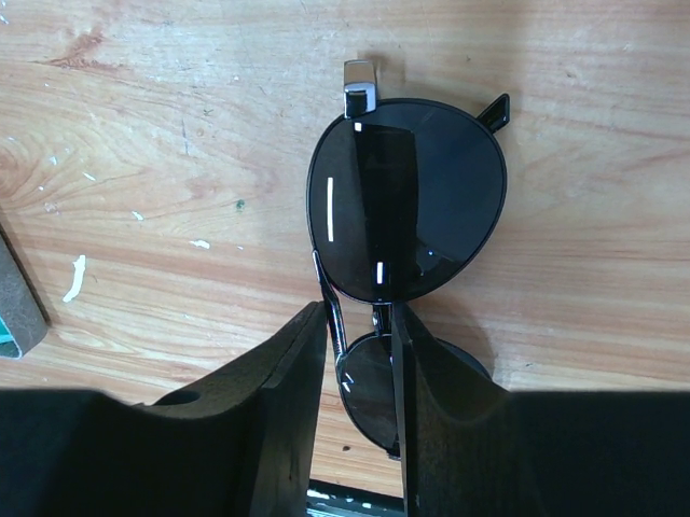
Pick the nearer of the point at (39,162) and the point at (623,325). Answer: point at (623,325)
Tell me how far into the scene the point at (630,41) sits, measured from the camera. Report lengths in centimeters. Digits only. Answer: 10.6
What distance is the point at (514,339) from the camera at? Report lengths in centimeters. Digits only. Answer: 16.1
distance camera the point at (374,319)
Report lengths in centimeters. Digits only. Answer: 15.6
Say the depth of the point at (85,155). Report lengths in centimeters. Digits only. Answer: 17.0
